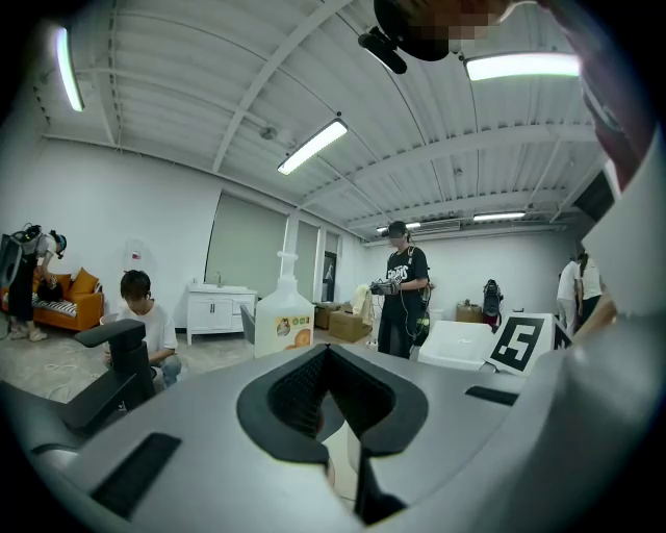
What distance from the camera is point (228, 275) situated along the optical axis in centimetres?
254.1

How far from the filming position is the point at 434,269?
389.8 centimetres

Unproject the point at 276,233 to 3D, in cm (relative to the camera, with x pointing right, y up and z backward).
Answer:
(-115.8, 71.8, -328.1)

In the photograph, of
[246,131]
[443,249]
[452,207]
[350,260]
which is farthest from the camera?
[350,260]

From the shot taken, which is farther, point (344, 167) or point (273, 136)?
point (344, 167)

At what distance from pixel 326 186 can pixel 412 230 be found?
9.267ft

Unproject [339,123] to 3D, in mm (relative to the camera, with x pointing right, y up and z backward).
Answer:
(99, 1388, -1206)

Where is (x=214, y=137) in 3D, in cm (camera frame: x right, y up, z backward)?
(-160.5, 180.7, -152.8)

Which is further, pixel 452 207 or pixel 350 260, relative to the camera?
pixel 350 260

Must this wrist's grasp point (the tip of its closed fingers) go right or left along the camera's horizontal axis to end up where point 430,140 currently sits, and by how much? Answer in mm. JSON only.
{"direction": "right", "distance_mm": 1275}

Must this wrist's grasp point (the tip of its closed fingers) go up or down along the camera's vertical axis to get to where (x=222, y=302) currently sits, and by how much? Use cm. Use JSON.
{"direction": "down", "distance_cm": 46.0}

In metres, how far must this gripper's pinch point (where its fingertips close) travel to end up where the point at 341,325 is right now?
2.884

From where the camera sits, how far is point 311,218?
154.41 inches

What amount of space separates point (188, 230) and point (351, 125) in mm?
2768

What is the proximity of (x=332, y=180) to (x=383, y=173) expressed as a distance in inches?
38.05

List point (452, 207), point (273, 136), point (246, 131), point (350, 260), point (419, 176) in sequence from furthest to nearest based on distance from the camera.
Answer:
point (350, 260) > point (452, 207) > point (419, 176) > point (246, 131) > point (273, 136)

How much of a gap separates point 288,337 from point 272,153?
264.4 cm

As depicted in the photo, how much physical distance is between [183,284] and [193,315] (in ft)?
2.032

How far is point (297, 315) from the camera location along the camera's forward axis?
0.255 metres

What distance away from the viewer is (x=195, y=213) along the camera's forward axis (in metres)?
2.028

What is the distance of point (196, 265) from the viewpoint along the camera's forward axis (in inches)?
81.59

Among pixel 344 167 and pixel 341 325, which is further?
pixel 341 325

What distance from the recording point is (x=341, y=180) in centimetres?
256.0

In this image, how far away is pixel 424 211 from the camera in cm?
309.2

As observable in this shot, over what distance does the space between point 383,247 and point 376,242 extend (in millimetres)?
298

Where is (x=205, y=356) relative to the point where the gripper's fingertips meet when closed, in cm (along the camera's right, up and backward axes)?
(-148.2, -101.8, -131.8)

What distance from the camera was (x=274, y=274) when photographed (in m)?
3.245
